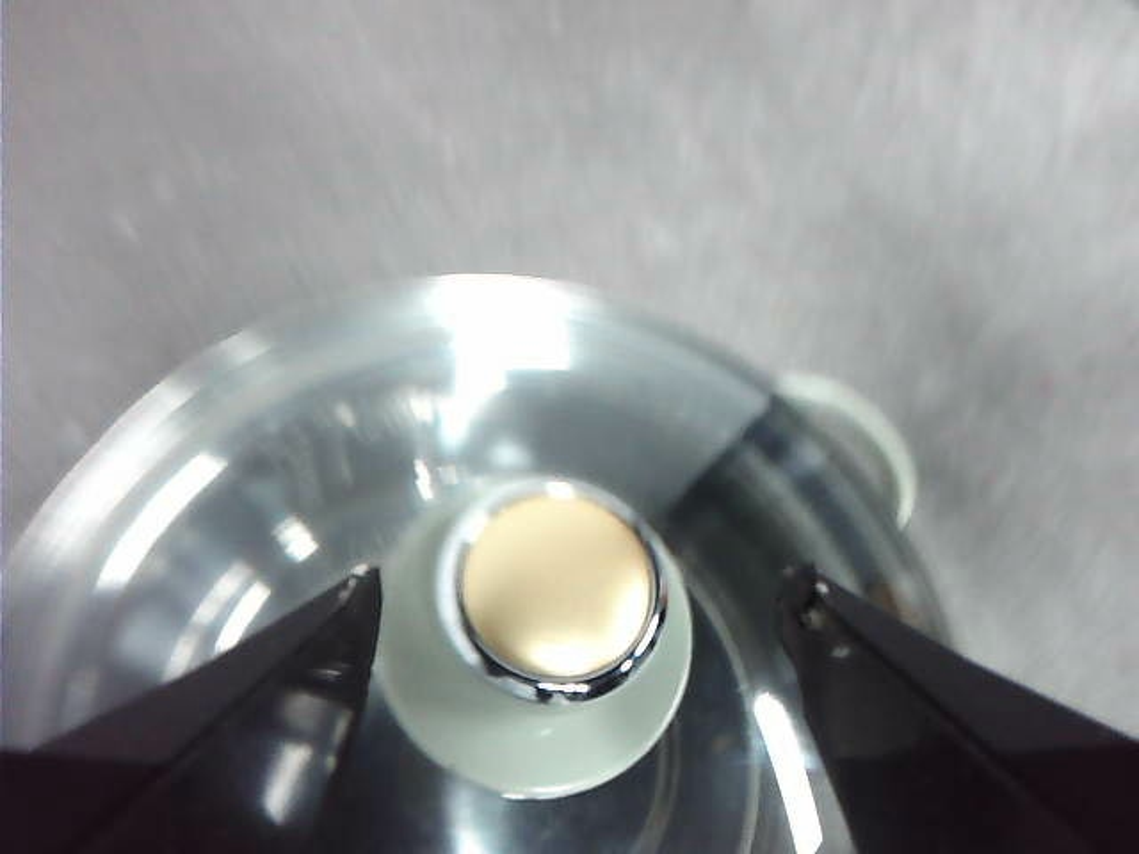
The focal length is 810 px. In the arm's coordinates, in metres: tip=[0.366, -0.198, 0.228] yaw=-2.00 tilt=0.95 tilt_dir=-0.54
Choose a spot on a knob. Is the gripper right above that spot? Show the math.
Knob: pixel (556, 596)
Spot straight below the gripper: (561, 643)
Error right in the image: about -0.002 m
Error up in the image: about 0.009 m
Image right, in the arm's axes = (cos(yaw), sin(yaw)) = (cos(-2.00), sin(-2.00)) = (-0.416, -0.909)
Image up, in the arm's axes = (-sin(yaw), cos(yaw)) = (0.909, -0.416)
Move = error right * image right + error up * image up = -0.002 * (-0.416, -0.909) + 0.009 * (0.909, -0.416) = (0.009, -0.002) m
Target = tip + move = (0.366, -0.198) + (0.009, -0.002) = (0.375, -0.200) m
Length of the move = sqrt(0.009^2 + (-0.002)^2) = 0.009 m
Lined up (within 0.02 m)? 0.009 < 0.02, so yes
